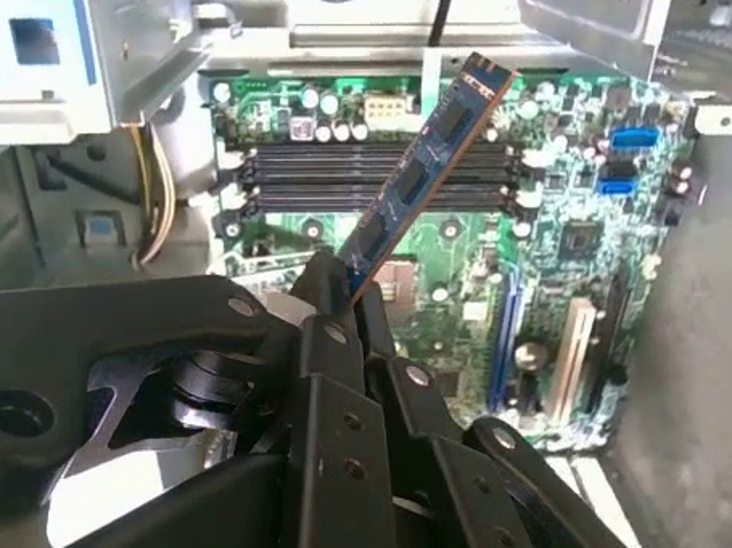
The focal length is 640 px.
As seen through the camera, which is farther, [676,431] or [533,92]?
[676,431]

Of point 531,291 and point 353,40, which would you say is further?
point 531,291

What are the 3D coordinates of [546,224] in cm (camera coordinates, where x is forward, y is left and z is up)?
(35.6, -9.7, 2.7)

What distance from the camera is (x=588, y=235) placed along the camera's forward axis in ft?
1.182

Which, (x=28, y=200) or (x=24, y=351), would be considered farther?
(x=28, y=200)

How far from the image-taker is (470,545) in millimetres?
77

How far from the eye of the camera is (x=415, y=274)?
36.5cm

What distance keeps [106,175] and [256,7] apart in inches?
4.67

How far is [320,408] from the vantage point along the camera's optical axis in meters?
0.090

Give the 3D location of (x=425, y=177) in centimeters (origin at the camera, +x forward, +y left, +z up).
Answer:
(14.2, -1.3, 2.1)

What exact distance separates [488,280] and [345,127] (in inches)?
4.86

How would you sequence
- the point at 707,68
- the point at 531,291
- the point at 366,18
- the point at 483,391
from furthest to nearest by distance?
the point at 483,391, the point at 531,291, the point at 366,18, the point at 707,68

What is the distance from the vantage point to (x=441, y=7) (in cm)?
29.7

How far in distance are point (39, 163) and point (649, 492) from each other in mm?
399

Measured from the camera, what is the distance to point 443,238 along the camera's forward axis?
0.357 metres

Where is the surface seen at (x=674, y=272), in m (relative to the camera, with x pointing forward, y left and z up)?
(0.361, -0.168, 0.000)

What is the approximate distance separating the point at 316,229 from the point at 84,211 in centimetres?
13.0

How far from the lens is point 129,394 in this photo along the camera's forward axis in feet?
0.301

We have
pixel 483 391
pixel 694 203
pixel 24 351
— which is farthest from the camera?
pixel 483 391

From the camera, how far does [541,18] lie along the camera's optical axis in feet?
0.938

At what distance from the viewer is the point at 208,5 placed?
289 millimetres

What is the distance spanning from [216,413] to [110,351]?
2.8 centimetres

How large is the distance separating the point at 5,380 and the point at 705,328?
1.113 feet
